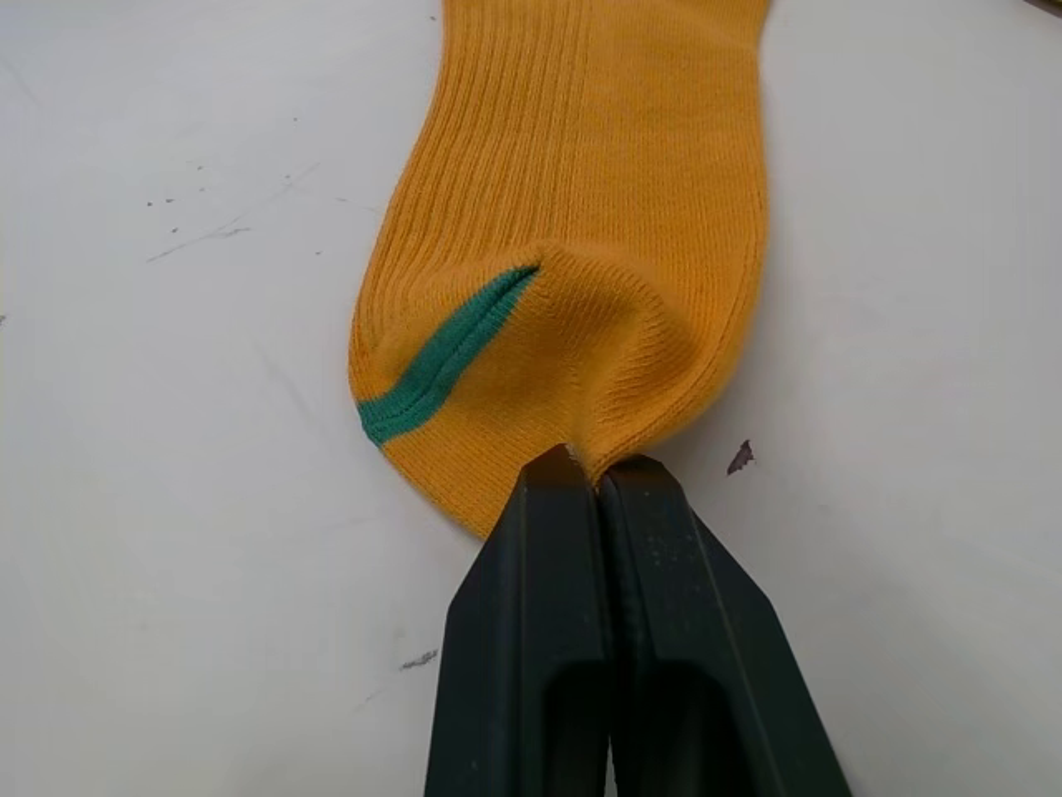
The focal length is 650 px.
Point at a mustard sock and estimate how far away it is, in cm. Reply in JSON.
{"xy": [561, 281], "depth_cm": 9.2}
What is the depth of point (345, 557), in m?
0.102
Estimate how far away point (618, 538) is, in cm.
7.1
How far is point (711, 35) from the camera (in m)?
0.157
